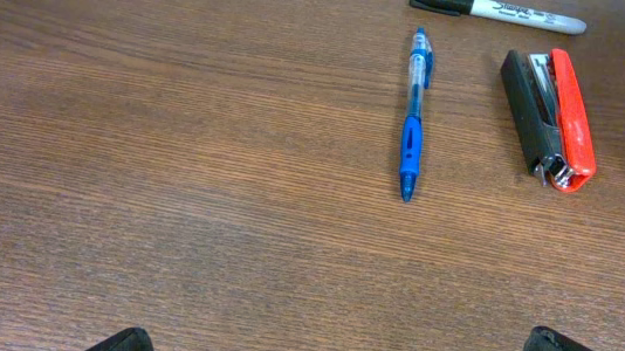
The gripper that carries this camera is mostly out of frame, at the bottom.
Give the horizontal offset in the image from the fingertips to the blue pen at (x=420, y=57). 0.053 m right
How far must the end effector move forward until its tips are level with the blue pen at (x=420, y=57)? about 0.205 m
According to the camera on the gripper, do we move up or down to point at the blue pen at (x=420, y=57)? up
